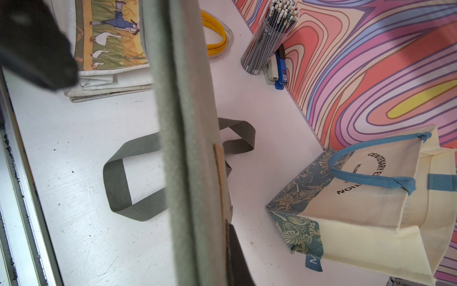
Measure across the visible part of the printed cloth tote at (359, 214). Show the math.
True span ≈ 26.9 cm
Endpoints: (348, 263), (378, 139)
Span in the image = sqrt((378 - 348)^2 + (263 - 139)^2) = 128 px
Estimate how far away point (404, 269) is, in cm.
21.7
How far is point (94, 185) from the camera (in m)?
0.319
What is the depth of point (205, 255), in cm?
5.2
